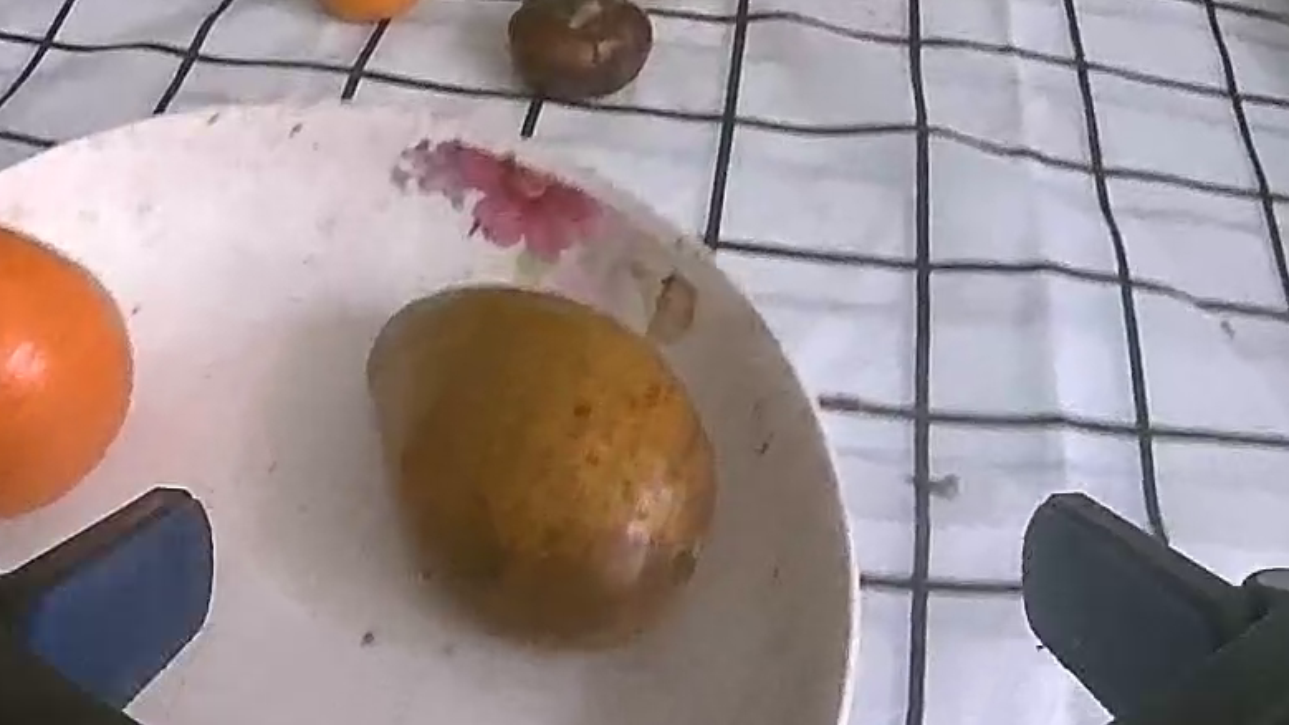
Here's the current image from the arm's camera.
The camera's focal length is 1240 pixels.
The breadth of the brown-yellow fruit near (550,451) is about 1.9 inches.
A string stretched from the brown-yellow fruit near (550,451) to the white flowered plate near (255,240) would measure 3.8 inches.
